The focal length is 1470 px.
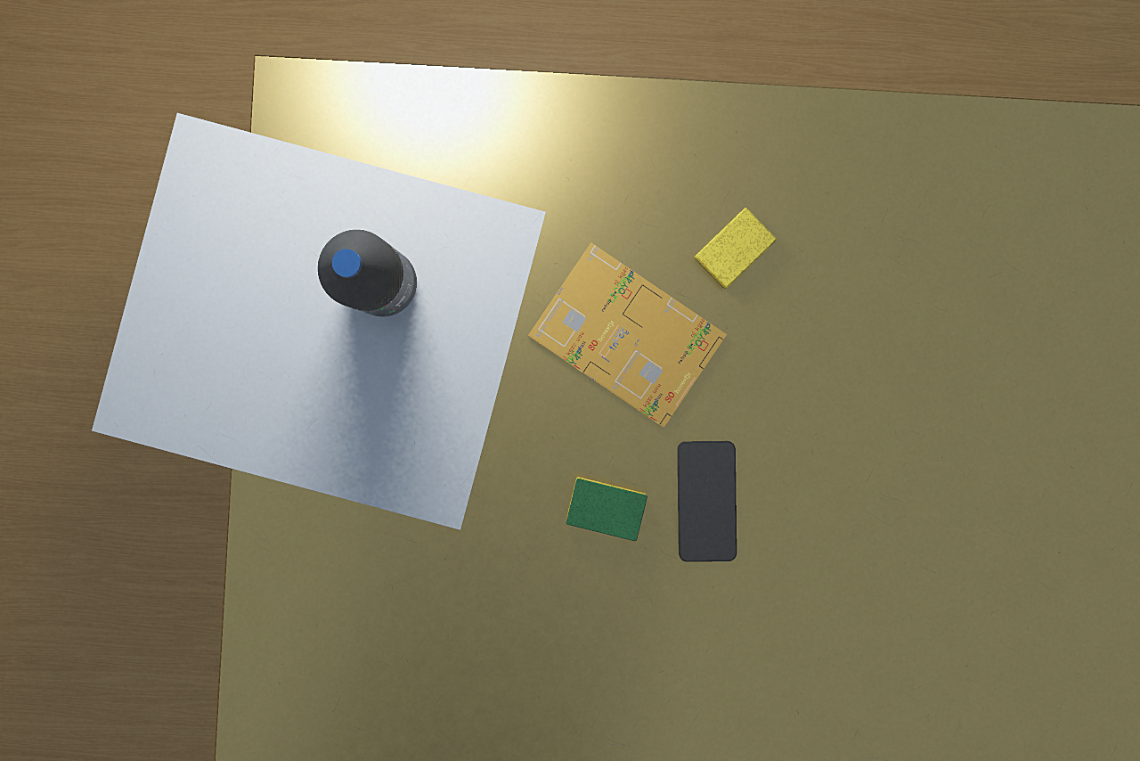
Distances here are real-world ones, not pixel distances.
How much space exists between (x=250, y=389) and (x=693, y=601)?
63.0 centimetres

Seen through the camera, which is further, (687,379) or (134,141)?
(134,141)

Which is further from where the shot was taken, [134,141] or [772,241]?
[134,141]

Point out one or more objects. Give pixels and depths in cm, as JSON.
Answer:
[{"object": "book", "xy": [627, 335], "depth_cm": 187.9}, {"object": "phone", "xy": [706, 501], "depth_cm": 188.2}]

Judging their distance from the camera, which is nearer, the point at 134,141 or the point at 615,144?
the point at 615,144

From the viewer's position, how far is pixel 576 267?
73.99 inches

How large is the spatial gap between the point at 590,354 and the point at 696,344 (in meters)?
0.135

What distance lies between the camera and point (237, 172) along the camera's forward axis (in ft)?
6.202

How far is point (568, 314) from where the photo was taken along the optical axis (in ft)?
6.165

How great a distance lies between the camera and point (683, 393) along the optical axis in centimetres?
187.9

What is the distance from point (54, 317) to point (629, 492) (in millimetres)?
1420

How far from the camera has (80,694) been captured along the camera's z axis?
2.781 metres

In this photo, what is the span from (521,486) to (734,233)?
0.421 meters

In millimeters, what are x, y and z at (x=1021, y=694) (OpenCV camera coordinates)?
(579, 403, 1890)

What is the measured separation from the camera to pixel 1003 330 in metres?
1.891

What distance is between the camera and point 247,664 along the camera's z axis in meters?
1.890

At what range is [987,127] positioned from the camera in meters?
1.891

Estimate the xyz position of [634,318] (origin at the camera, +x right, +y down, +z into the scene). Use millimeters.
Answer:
(82, -79, 1879)
